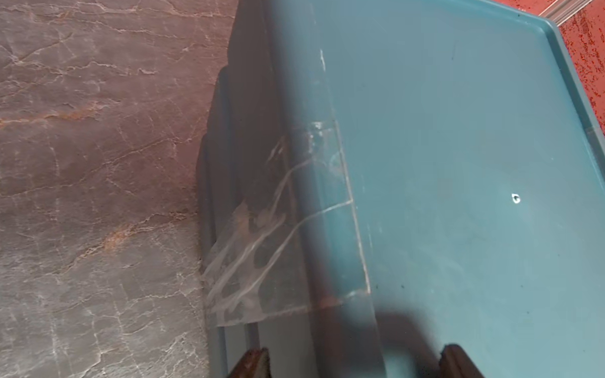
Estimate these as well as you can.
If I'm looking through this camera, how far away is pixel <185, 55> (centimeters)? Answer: 34.8 cm.
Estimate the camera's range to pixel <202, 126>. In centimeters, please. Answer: It's roughly 33.2 cm from the lens.
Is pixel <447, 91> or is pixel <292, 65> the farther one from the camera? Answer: Pixel <447, 91> is deeper.
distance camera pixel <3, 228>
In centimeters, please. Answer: It's roughly 26.2 cm from the lens.
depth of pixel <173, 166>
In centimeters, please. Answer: Maybe 31.2 cm.
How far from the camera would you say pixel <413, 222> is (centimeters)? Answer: 10.8 cm.
